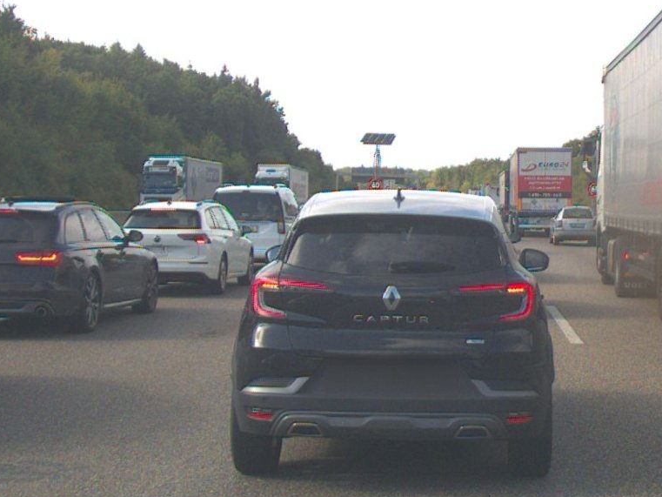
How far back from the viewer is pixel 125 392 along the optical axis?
11.3 m

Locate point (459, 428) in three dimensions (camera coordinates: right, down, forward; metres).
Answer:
(0.66, 0.88, 7.19)

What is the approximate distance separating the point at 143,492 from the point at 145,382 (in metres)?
4.36

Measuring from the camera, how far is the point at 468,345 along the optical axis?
729cm

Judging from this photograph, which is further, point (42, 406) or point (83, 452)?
point (42, 406)

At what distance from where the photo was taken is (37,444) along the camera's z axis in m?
9.03

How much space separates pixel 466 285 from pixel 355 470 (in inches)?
48.7

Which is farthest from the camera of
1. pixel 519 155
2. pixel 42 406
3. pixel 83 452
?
pixel 519 155

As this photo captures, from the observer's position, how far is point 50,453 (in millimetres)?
8646

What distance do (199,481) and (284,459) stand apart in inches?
26.4

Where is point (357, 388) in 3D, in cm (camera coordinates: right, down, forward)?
(14, 68, 729)

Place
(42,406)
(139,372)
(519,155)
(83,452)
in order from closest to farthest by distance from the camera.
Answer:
(83,452) < (42,406) < (139,372) < (519,155)

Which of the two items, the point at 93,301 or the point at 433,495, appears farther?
the point at 93,301

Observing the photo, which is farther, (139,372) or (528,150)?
(528,150)

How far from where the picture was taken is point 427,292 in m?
7.30

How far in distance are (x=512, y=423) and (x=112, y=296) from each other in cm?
1079

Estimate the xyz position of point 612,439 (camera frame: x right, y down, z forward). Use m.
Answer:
(1.83, 1.19, 9.06)

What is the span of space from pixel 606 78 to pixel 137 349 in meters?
13.5

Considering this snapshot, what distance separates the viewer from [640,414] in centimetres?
1003

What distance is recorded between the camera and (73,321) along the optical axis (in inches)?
641

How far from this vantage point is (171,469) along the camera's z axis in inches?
322

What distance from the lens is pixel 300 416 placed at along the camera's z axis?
7285 millimetres

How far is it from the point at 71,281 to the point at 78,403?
16.6 feet
